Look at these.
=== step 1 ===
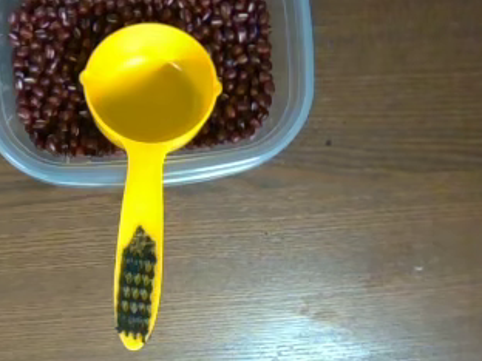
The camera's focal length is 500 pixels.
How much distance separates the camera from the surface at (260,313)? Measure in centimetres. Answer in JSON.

{"answer_cm": 33.1}

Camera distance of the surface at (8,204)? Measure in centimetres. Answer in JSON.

{"answer_cm": 28.8}

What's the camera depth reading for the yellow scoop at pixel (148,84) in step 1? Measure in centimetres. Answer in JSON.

{"answer_cm": 24.6}

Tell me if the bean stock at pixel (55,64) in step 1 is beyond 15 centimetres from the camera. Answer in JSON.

{"answer": true}

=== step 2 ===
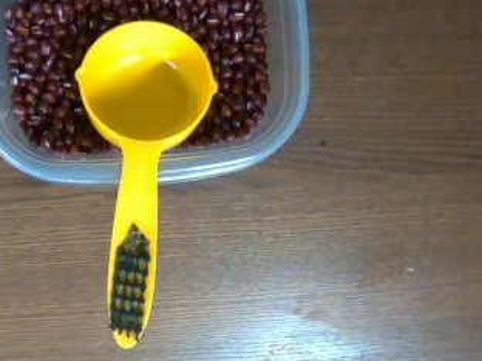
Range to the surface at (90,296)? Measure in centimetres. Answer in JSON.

{"answer_cm": 30.4}

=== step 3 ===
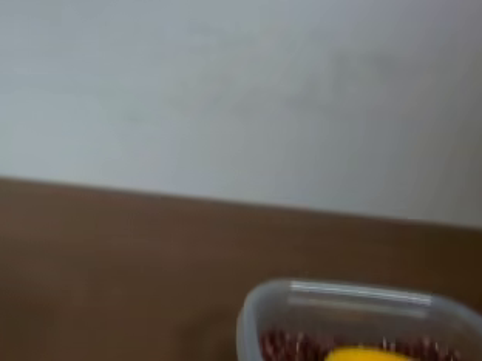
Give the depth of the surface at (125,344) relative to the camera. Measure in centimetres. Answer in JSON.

{"answer_cm": 36.8}

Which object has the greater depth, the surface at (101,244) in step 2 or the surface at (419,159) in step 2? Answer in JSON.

{"answer": "surface at (419,159) in step 2"}

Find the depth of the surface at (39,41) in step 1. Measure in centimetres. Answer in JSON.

{"answer_cm": 24.8}

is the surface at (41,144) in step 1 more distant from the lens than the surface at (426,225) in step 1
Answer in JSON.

{"answer": false}

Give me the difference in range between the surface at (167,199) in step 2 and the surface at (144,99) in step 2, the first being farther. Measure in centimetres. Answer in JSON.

{"answer_cm": 6.9}

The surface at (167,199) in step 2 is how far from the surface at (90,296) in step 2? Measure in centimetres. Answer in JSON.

{"answer_cm": 7.9}

